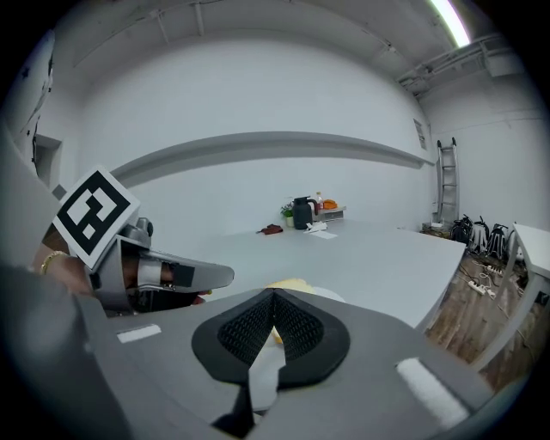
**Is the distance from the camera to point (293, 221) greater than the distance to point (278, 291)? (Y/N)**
Y

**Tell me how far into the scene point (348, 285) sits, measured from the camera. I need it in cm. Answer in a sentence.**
It's roughly 27.1 cm from the lens.

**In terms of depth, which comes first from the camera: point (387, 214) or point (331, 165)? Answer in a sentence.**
Point (331, 165) is closer to the camera.

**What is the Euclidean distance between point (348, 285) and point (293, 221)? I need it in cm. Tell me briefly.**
About 67.5 cm.

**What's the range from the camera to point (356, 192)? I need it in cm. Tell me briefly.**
120.6 cm from the camera.

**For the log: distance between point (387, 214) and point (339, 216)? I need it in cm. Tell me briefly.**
Straight line: 92.9 cm.

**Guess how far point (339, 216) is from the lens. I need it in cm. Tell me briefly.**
Estimated at 102.8 cm.

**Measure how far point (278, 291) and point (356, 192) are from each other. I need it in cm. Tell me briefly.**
Approximately 142.6 cm.

